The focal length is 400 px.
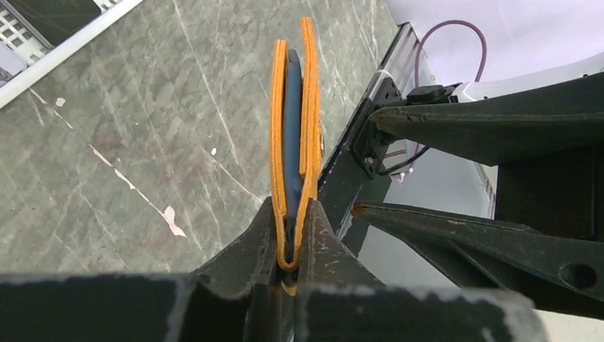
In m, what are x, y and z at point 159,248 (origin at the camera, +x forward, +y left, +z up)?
(0.351, 0.124, -0.067)

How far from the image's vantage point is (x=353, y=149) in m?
0.580

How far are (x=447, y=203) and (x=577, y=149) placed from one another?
2.339 feet

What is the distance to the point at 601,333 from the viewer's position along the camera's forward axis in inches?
67.66

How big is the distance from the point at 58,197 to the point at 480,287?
0.952ft

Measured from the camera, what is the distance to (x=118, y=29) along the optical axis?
0.347 m

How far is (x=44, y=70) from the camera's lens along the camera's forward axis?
261 mm

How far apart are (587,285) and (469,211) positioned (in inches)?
34.22

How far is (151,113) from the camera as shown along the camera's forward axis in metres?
0.361

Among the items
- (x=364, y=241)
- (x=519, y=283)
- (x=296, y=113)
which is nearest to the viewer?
(x=296, y=113)

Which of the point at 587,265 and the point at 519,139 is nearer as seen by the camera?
the point at 587,265

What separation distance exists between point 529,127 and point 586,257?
0.168ft

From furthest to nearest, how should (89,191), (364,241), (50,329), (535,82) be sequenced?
(364,241)
(535,82)
(89,191)
(50,329)

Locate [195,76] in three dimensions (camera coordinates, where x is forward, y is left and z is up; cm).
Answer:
(40.1, 10.8, 9.6)

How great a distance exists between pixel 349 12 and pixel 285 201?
0.601 m

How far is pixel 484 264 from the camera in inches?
5.95

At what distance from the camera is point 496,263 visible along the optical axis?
15.0 cm

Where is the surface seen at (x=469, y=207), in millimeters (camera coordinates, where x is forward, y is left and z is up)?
(933, -402, -86)

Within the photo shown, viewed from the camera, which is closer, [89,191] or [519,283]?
[519,283]

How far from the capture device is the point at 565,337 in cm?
186.3

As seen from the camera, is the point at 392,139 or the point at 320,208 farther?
the point at 392,139

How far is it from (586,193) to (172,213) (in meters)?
0.315

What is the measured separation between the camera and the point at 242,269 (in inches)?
3.22
